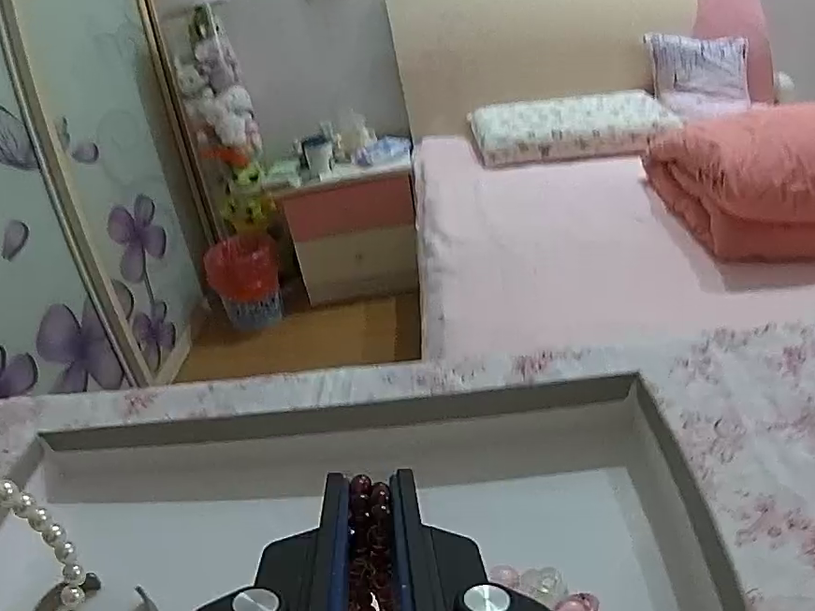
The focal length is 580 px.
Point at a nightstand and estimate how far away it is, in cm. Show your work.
Pixel: (352, 220)
Edges: (340, 167), (359, 296)
Apparent size = √((359 - 340)² + (296 - 167)²) = 130 px
True size ≈ 46.2 cm
Depth = focal length · true size / apparent size = 580 · 46.2 / 130 = 206.1 cm
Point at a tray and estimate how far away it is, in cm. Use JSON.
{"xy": [570, 478], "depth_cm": 24.2}
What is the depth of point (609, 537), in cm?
21.1
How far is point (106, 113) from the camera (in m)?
1.596
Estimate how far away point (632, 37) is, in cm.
173.0
